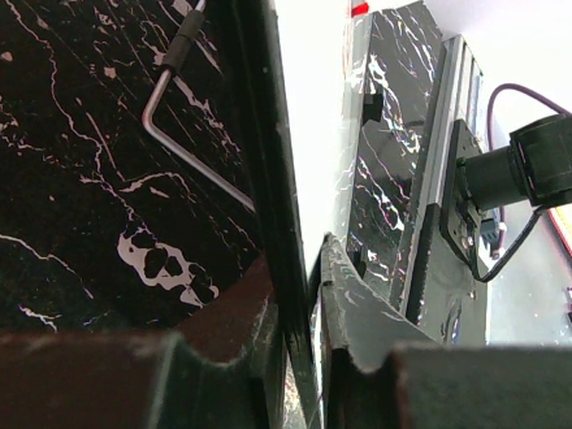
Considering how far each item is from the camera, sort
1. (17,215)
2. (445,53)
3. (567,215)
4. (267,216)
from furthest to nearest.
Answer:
(567,215), (445,53), (17,215), (267,216)

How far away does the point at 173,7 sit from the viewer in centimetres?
30.6

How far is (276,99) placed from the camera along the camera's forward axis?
0.202 feet

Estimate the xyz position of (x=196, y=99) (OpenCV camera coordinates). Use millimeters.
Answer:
(-53, -68, 299)

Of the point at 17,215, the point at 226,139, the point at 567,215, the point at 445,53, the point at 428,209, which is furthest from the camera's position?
the point at 567,215

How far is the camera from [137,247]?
0.244 m

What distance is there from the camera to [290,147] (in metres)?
0.069

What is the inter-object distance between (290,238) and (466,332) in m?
0.448

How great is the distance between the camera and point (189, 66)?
0.990ft

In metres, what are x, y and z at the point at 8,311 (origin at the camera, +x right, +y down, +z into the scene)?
(-0.104, 0.036, 0.196)

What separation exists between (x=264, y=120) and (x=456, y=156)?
0.522m

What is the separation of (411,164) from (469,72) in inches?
12.76

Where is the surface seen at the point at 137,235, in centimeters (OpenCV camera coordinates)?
(-7.1, 1.0, 24.6)

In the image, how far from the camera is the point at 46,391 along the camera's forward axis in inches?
1.28

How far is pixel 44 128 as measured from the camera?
8.88 inches

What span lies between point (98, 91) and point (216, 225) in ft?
0.304

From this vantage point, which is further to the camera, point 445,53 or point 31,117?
point 445,53

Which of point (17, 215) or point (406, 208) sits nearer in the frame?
point (17, 215)

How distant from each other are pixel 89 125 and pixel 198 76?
86mm

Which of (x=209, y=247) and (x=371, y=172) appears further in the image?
(x=371, y=172)

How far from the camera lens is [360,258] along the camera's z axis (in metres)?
0.380

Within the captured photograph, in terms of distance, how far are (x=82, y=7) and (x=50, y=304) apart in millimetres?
150

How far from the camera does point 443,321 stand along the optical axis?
456 mm
